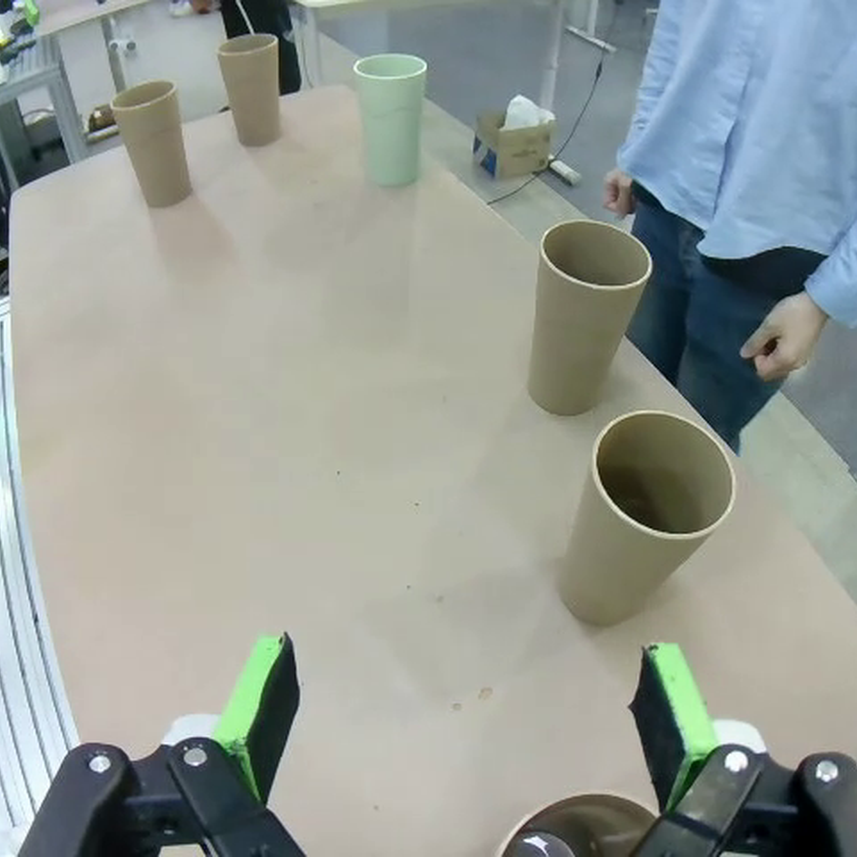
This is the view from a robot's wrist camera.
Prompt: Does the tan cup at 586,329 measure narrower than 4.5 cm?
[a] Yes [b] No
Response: [b] No

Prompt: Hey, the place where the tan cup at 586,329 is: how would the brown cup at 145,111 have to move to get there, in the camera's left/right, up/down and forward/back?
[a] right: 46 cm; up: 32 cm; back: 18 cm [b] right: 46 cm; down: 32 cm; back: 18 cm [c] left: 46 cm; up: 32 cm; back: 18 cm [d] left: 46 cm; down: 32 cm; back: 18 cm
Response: [b] right: 46 cm; down: 32 cm; back: 18 cm

